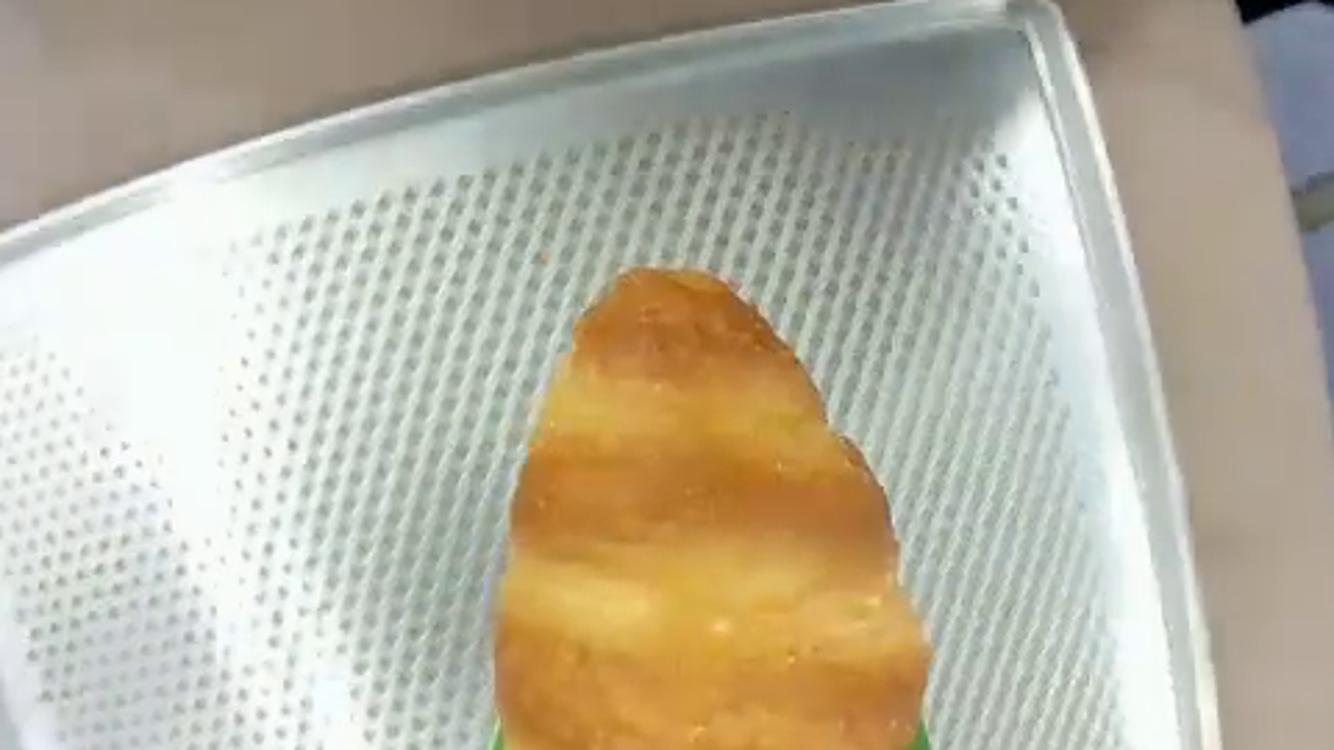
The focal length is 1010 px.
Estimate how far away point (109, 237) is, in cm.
26.8
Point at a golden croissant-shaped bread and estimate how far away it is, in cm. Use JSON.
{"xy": [715, 651], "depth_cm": 10.2}
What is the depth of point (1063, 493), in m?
0.309
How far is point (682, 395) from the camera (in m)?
0.109
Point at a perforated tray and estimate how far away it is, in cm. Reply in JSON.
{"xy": [209, 415], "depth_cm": 27.6}
